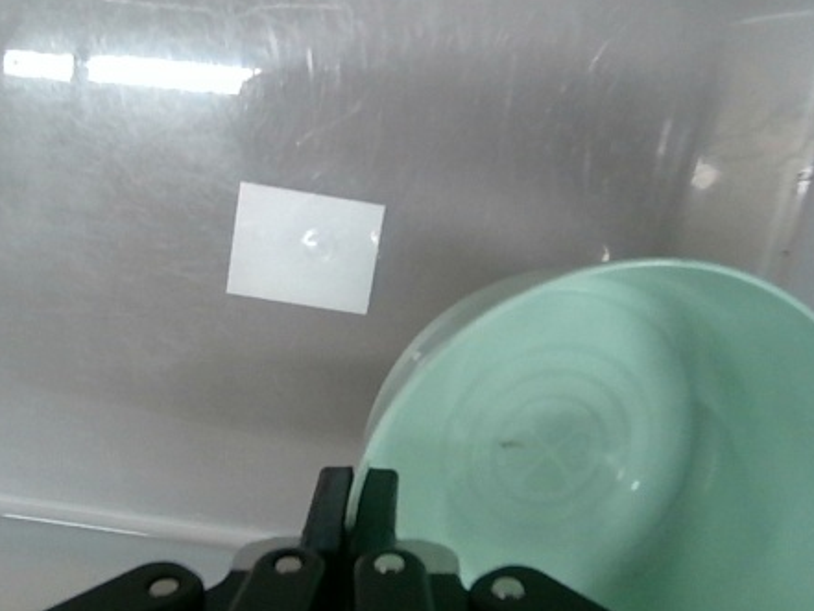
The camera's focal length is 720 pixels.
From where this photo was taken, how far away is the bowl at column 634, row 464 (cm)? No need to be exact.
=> approx. 21cm
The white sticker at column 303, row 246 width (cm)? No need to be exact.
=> approx. 4cm
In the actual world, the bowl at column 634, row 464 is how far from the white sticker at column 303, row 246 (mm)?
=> approx. 120mm
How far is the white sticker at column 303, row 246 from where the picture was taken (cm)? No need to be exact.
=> approx. 22cm
